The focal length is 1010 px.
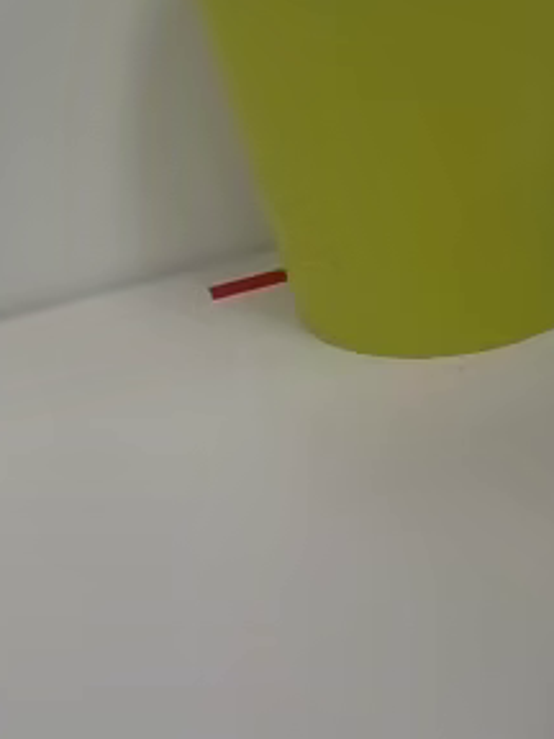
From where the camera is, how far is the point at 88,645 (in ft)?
1.078

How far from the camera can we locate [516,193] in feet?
1.387

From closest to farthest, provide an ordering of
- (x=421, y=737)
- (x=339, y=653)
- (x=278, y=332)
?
1. (x=421, y=737)
2. (x=339, y=653)
3. (x=278, y=332)

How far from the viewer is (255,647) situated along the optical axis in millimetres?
310

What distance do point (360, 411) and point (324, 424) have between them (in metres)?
0.017

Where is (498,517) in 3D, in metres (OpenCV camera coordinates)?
(0.077, 0.052, 0.346)

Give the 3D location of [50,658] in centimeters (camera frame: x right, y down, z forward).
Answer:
(-7.5, 9.5, 32.7)

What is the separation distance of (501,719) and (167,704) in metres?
0.098

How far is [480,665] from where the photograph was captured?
282mm

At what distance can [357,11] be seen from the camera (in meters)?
0.381

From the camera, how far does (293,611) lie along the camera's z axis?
1.056 feet

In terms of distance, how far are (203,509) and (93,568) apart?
0.159ft

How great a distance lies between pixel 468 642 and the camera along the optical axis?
29.2 cm

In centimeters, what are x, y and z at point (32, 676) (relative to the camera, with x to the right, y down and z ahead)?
(-7.9, 10.0, 32.1)

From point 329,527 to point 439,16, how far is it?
19.2 cm

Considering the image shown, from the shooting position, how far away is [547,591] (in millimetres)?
305

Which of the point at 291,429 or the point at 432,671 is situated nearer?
the point at 432,671

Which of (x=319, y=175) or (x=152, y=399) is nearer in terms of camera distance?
(x=319, y=175)

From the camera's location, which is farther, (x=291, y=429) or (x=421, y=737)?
(x=291, y=429)

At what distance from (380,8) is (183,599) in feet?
0.738

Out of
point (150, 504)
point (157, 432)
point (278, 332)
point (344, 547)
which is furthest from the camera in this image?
point (278, 332)

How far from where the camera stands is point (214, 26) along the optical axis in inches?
17.05

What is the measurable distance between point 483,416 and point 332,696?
16.1cm
